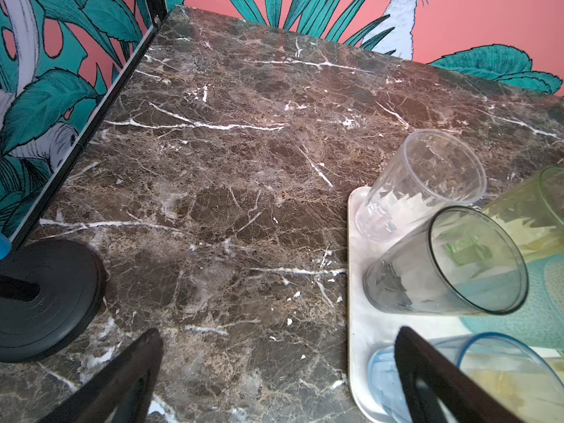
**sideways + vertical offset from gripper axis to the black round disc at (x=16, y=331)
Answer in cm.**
Left 25.0 cm, down 11.5 cm

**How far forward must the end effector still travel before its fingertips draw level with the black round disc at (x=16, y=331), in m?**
About 0.089 m

